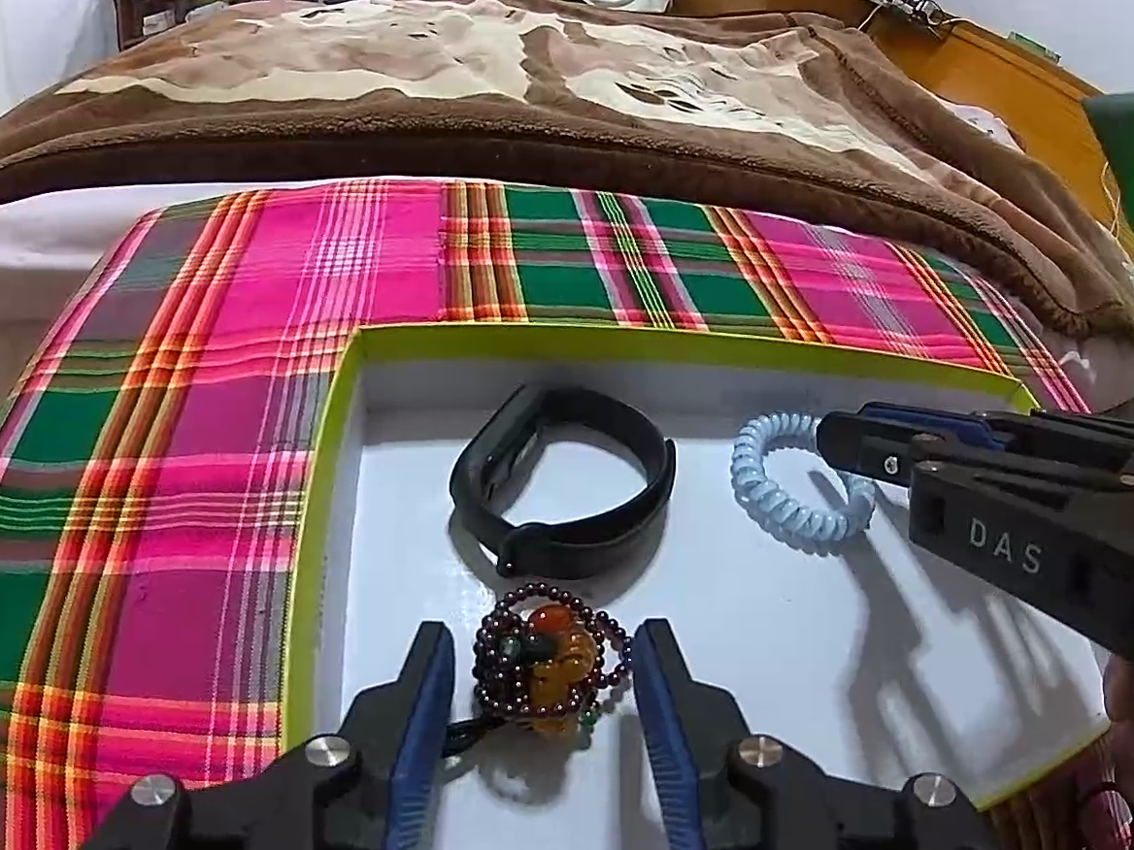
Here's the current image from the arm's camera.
(1) Laying a cloth over one half of the frame, left or right, which half leaves the part of the plaid cloth seen at (93,628) covered?
(1) right
(2) left
Solution: (2)
(2) To protect a centred gripper from the plaid cloth seen at (93,628), on which side should a bumper pad go, left or right?
(1) right
(2) left
Solution: (2)
